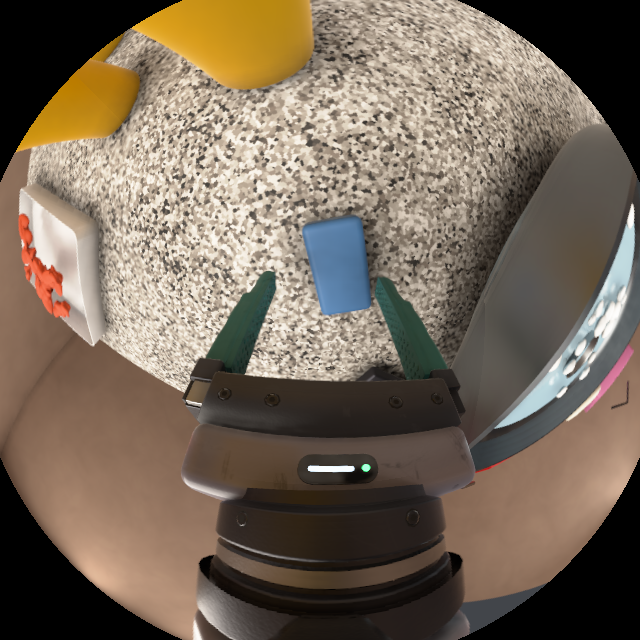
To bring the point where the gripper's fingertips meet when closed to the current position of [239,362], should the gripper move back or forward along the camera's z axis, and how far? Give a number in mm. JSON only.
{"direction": "back", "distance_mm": 78}

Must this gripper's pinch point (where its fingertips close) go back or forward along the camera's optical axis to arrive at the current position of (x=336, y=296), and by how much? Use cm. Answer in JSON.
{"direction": "forward", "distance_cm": 2.4}

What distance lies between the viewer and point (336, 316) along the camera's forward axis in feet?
0.753

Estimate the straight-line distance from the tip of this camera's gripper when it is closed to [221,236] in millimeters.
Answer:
113

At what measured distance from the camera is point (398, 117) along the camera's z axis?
109mm

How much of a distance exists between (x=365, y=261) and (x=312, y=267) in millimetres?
46

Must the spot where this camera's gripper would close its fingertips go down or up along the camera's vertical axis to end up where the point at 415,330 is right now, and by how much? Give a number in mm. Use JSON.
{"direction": "down", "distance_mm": 36}

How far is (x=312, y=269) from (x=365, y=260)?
4.6 cm

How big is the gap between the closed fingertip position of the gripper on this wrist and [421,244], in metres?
0.103

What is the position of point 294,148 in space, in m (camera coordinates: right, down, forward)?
(-0.021, -0.141, 0.131)

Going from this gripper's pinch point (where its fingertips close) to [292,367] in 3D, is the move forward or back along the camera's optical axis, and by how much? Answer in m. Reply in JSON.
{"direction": "forward", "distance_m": 0.115}

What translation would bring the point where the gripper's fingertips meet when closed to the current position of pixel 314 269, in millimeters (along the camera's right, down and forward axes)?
(-10, -13, 10)

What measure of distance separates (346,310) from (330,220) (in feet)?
0.279

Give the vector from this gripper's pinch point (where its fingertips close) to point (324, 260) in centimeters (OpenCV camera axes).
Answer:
(-0.2, -1.9, 0.4)

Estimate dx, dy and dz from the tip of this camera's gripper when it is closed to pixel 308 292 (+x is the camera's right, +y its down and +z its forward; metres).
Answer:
(-0.017, 0.002, 0.047)

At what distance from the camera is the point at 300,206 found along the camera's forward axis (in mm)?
162

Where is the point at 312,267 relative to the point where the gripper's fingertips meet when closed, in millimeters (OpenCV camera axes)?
(-12, -15, 10)

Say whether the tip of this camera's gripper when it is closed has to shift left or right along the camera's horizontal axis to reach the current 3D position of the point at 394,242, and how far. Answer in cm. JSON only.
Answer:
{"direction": "right", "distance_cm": 6.5}

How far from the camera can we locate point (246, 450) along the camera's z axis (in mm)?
43

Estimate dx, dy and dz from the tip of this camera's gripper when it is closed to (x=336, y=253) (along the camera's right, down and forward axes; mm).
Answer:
(8, -25, 1)
